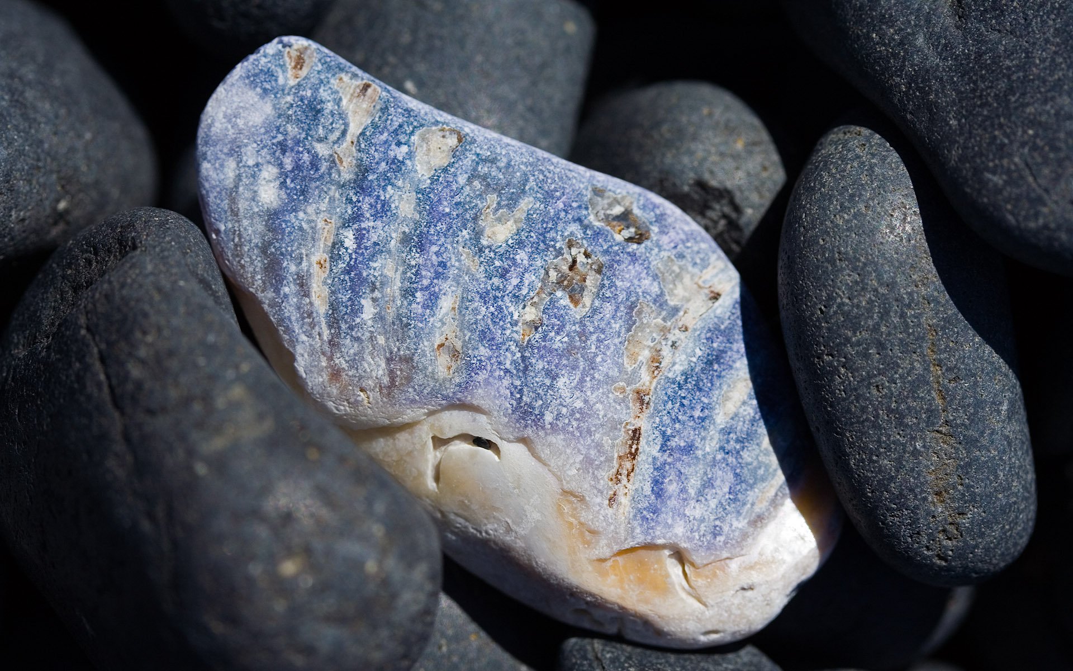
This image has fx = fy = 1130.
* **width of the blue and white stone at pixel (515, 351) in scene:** 1 inch
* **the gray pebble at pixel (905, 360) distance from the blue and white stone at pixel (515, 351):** 1 inch
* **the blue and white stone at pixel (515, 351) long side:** 2 inches
